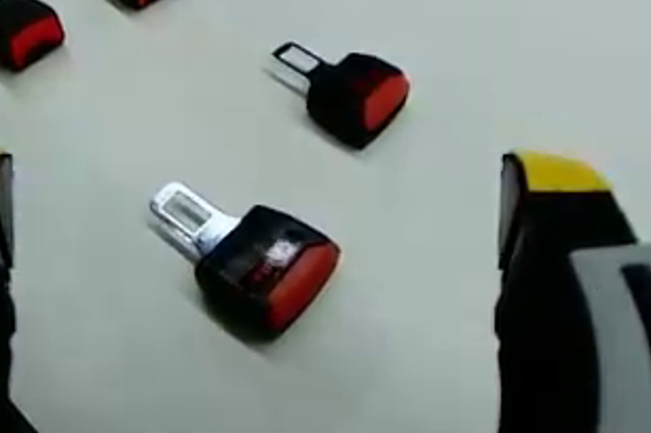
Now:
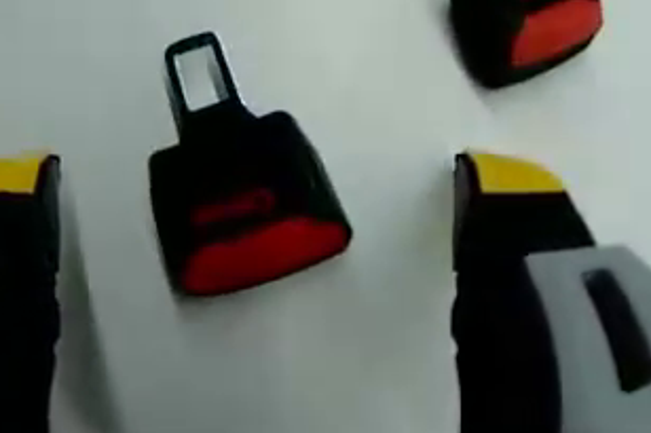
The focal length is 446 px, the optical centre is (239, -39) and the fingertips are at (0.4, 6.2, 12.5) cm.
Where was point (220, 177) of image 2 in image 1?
[250, 252]
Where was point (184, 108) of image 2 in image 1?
[187, 235]
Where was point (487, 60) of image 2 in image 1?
[351, 133]
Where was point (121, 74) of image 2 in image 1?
[116, 239]
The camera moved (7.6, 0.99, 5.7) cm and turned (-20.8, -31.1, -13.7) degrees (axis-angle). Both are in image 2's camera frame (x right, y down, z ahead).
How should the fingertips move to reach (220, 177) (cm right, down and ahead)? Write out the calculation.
In image 1: (250, 252)
Lens distortion: large, but it mostly cancels out here
Corrected for the turn = (250, 252) rotated by (20.8, 31.1, 13.7) degrees = (444, 102)
Disparity in x = 444 − 220 = 224 px
Pixels from centre = 444 − 239 = 205 px
Depth = (focal length × move right − pixels from centre × move ahead) / disparity = (446 × 7.6 − 205 × 5.7) / 224 = (3389.6 − 1168.5) / 224 = 2221.1 / 224 = 9.9 cm
Right of the camera ≈ -0.5 cm
Down from the camera ≈ 5.3 cm
Offset = (right, down, depth) − fingertips = (-0.5, 5.3, 9.9) − (0.4, 6.2, 12.5) = (-0.9, -0.9, -2.6) cm
Between the fingers? maybe
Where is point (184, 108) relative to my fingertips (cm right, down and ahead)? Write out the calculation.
In image 1: (187, 235)
Lens distortion: too large to triangulate
Depth by eye ≈ 13.9 cm
Right of the camera ≈ -1.8 cm
Down from the camera ≈ 4.8 cm
Offset = (right, down, depth) − fingertips = (-1.8, 4.8, 13.9) − (0.4, 6.2, 12.5) = (-2.2, -1.4, 1.4) cm
Between the fingers? maybe
